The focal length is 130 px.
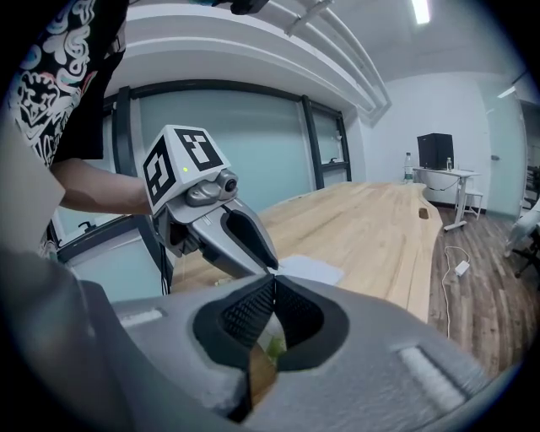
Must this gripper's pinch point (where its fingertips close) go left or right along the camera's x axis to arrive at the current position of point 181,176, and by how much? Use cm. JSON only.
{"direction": "left", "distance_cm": 6.4}

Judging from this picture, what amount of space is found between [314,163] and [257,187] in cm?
78.8

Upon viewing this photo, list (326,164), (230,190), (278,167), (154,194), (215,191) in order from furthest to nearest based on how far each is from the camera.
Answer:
(326,164) → (278,167) → (230,190) → (215,191) → (154,194)

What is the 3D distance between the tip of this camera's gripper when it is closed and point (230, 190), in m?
0.105

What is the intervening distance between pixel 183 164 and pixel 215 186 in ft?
0.160

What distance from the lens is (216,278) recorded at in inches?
9.96

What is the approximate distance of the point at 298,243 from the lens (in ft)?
1.090

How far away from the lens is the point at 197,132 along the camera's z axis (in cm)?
12.3

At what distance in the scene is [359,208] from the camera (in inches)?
18.08

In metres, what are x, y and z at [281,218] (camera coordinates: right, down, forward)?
(0.039, 0.026, 0.551)

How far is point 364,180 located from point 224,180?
231.7 centimetres

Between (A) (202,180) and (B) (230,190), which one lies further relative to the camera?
(B) (230,190)

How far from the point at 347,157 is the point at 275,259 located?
7.608 feet

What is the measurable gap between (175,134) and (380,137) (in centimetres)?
335.7

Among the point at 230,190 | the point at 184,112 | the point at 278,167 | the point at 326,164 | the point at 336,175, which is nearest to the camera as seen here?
the point at 230,190

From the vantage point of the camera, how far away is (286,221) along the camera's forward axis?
0.502 metres

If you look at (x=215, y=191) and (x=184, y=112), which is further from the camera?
(x=184, y=112)

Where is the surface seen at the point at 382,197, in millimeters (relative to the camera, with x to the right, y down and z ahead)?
(547, -70, 516)

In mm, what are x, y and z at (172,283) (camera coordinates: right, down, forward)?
(-246, 178, 243)

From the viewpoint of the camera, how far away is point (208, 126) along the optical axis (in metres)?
0.810

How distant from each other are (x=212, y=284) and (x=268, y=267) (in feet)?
0.545

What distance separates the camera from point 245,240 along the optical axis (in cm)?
17.4

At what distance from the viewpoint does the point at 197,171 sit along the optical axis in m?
0.103

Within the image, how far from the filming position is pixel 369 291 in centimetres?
14.9

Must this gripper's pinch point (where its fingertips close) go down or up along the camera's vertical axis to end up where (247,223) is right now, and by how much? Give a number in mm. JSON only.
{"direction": "up", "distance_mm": 38}

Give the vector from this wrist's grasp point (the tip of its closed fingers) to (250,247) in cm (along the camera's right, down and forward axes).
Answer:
(-2.4, -0.4, 6.5)

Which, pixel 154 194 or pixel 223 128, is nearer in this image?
pixel 154 194
